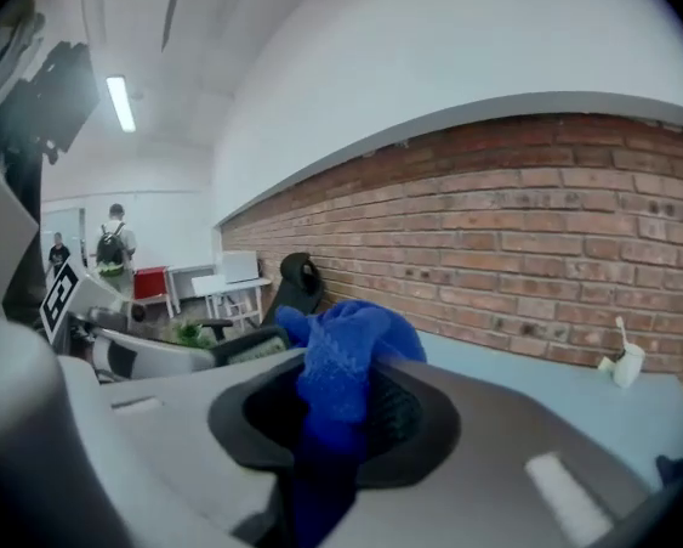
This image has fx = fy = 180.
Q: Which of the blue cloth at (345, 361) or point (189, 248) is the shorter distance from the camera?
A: The blue cloth at (345, 361), it seems.
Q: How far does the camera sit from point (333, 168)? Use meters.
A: Somewhere near 0.811 meters.
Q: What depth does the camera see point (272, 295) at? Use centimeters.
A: Looks like 153.5 centimeters.
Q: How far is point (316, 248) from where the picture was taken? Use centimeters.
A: That's 100.4 centimeters.
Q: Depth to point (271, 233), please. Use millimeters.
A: Approximately 1398 millimeters.
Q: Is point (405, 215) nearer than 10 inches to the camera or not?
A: No.
